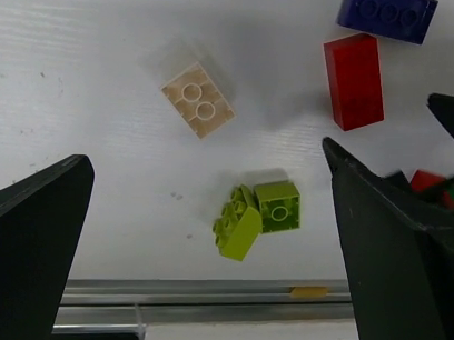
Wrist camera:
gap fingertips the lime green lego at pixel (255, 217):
18.1 cm
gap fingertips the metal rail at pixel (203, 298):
27.6 cm
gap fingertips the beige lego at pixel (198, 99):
14.3 cm
